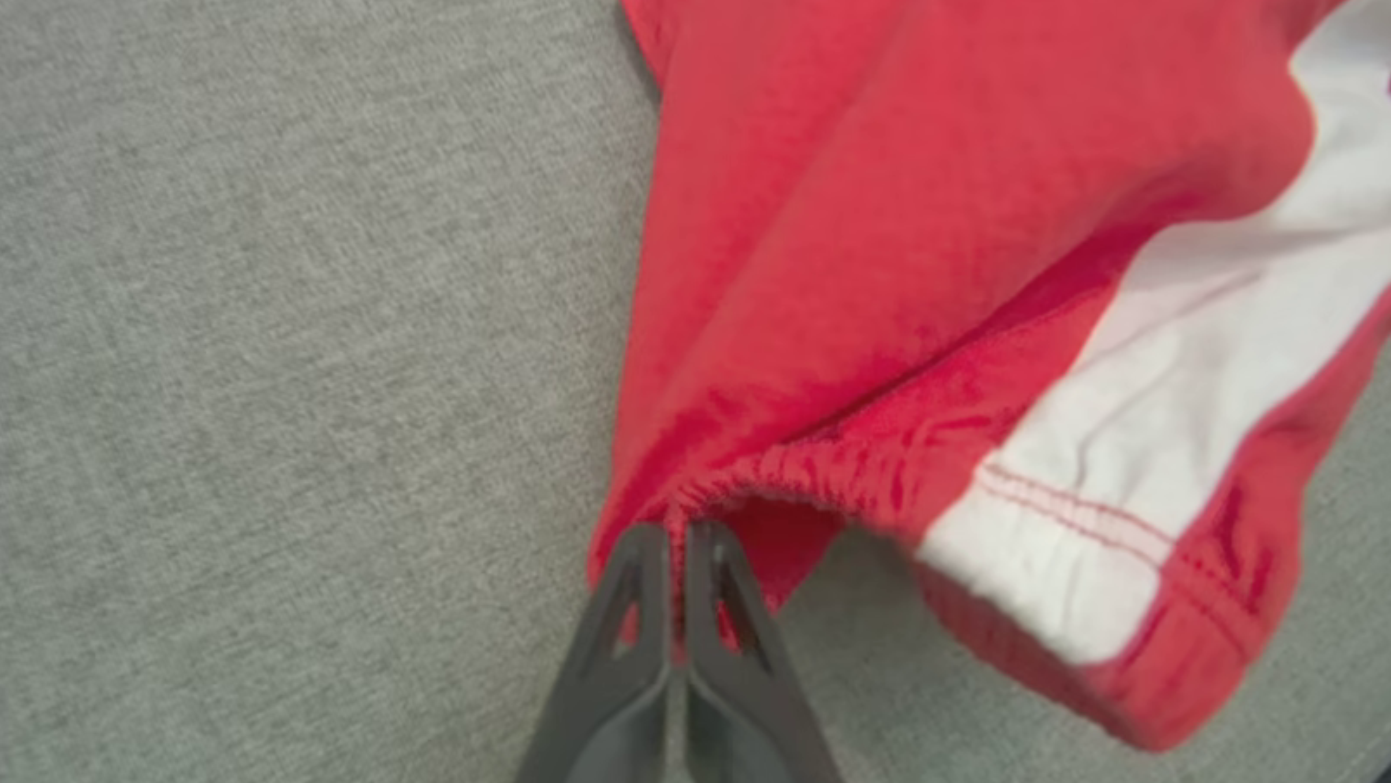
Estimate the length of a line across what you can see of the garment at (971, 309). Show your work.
True span ≈ 9.9 cm
Opposite edges: (637, 293), (1388, 330)
Span in pixels = sqrt((1388 - 637)^2 + (330 - 293)^2) = 752 px
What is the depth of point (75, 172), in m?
0.135
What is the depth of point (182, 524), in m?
0.119
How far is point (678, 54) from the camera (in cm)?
14.5
